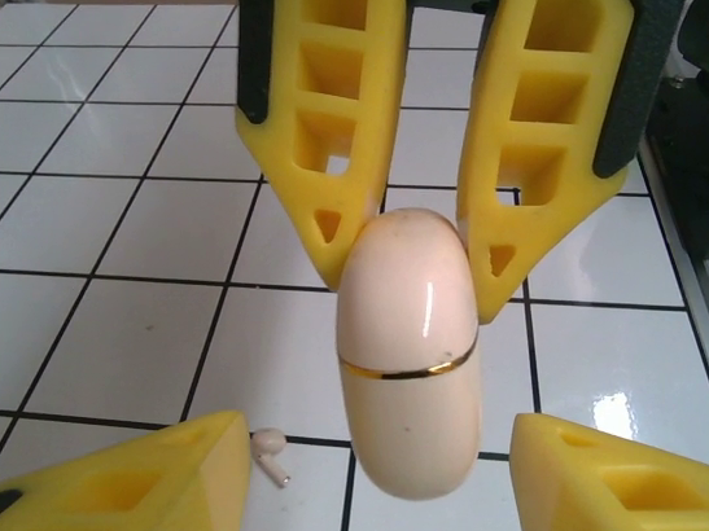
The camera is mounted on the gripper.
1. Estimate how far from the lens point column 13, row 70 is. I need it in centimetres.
54.1
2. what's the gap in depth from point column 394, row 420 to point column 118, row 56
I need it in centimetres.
47.2
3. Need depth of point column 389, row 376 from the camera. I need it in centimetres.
7.2
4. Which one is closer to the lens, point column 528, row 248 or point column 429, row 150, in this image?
point column 528, row 248
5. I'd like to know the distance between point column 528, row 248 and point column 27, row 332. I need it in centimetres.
35.6
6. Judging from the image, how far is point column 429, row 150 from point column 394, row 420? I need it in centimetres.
36.9
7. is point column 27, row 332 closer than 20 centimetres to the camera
no
